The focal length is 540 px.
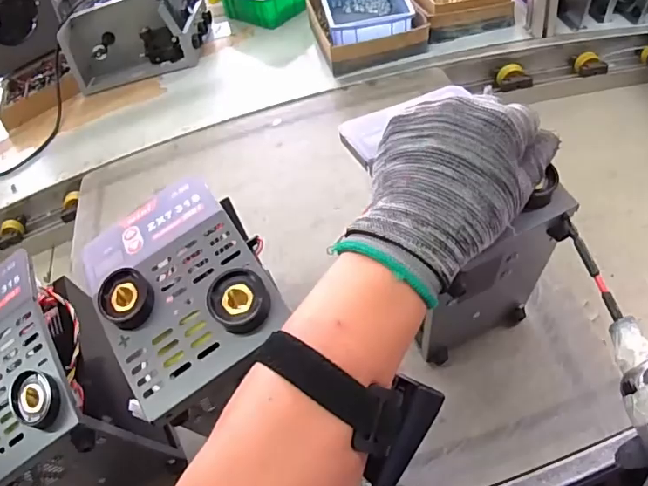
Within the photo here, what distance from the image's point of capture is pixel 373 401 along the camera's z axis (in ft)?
0.857

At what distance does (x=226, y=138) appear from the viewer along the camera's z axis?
771 mm

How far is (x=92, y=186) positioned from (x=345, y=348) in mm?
655

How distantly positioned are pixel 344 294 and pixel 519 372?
28.2 centimetres

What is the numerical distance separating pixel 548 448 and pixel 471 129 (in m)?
0.304

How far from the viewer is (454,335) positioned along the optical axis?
495 millimetres

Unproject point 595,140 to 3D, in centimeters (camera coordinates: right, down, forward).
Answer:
(43.2, -17.3, 77.6)

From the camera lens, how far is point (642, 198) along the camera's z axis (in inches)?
26.07

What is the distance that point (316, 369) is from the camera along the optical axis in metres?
0.259

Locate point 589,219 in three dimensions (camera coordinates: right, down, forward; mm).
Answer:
(361, -34, 669)

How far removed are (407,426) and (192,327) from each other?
14.7cm

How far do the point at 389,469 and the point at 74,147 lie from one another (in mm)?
798

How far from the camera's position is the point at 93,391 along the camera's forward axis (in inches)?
15.39

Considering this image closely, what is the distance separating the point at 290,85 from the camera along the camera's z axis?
33.28 inches

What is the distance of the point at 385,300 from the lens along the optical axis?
27.2 centimetres

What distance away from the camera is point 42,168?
85.4 cm

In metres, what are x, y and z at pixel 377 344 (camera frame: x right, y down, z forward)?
(0.026, 0.051, 0.266)
